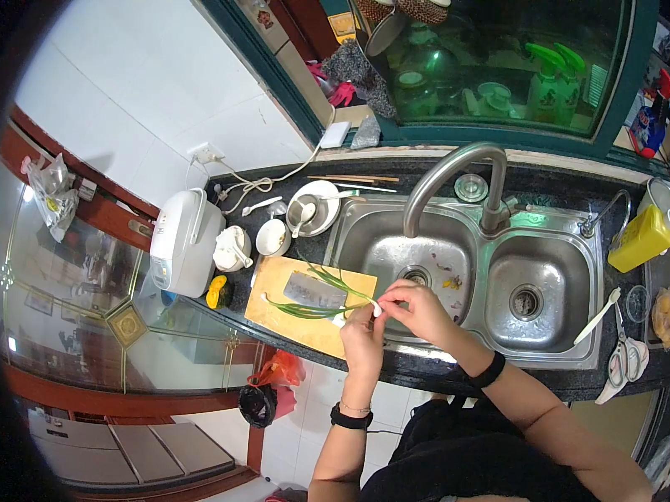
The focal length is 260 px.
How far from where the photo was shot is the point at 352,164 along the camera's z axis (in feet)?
2.266

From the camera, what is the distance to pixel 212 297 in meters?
0.733

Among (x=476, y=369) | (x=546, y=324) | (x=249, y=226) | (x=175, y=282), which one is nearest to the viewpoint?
(x=476, y=369)

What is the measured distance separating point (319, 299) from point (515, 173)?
58.1 cm

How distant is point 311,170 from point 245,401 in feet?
4.086

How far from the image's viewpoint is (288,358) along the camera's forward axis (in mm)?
1408

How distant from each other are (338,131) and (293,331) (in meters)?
0.554

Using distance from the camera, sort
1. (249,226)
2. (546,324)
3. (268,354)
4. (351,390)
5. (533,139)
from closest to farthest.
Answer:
(351,390), (533,139), (546,324), (249,226), (268,354)

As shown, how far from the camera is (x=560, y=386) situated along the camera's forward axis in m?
0.325

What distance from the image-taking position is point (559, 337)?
46.5 cm

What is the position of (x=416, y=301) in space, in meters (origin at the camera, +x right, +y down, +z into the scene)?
(0.113, 0.072, 0.343)

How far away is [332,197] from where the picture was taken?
0.693 m

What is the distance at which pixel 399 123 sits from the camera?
543mm

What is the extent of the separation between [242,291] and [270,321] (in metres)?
0.161

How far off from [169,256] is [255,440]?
1423mm

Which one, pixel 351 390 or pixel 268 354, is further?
pixel 268 354

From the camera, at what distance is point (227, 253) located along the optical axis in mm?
731

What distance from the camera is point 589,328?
0.337 metres

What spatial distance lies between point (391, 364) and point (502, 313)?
0.355m

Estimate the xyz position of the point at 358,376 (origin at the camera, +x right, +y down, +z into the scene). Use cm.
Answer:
(2.9, 18.5, 34.6)

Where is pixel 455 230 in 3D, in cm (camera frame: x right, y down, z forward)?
(31.4, -5.4, 62.1)

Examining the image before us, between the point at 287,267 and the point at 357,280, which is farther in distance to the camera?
the point at 287,267

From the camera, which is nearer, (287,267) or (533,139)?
(533,139)
